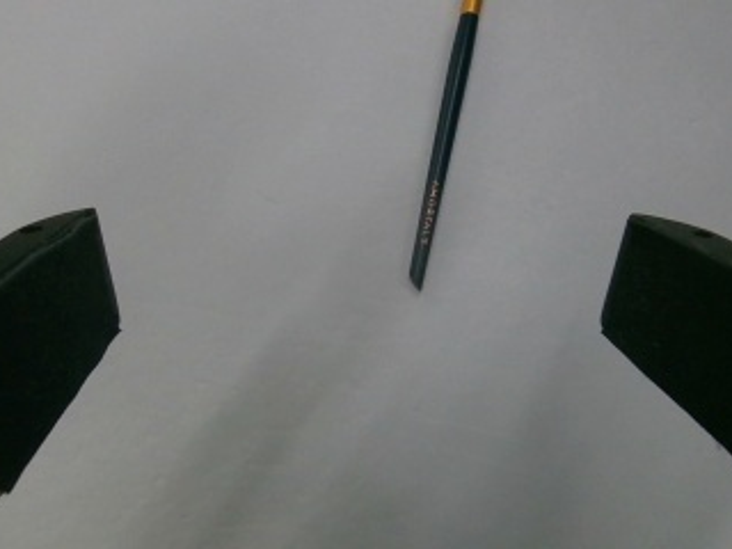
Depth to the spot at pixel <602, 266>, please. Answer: 17.8 cm.
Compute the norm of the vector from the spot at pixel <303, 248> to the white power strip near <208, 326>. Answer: Not in frame.
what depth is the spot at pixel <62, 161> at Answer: 17.8 cm.
